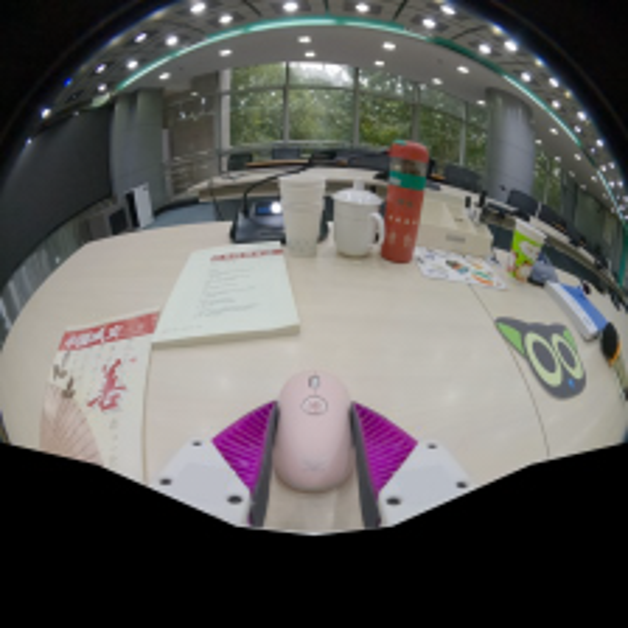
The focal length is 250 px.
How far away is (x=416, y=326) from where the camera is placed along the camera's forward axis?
0.290 m

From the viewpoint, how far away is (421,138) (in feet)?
12.711

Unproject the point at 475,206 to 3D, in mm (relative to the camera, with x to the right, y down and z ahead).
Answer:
(416, -277, 487)

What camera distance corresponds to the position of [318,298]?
33.1 cm

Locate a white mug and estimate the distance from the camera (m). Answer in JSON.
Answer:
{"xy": [357, 228], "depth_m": 0.387}

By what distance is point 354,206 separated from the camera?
0.363 meters

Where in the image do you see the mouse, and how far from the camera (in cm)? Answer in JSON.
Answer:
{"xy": [309, 444], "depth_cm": 12.8}

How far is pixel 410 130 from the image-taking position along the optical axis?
378.3cm

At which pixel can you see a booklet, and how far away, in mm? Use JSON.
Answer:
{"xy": [231, 290], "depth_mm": 326}

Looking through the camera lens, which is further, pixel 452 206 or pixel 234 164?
pixel 234 164

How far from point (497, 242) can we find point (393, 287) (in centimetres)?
194.3

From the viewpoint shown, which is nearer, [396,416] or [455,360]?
[396,416]

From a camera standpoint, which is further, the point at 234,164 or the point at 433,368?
the point at 234,164

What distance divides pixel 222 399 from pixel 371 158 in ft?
8.686

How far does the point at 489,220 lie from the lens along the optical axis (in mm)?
1367

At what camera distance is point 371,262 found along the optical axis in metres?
0.425

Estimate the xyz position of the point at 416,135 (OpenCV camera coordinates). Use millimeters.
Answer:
(2174, -3781, 3842)

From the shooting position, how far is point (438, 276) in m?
0.395

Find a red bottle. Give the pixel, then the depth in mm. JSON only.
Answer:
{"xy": [407, 200], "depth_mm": 356}

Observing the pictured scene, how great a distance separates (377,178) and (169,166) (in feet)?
15.819

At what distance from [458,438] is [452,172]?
3.404 meters

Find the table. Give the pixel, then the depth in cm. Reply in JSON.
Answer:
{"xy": [365, 337], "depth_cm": 27.4}

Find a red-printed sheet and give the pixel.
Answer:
[99, 360]
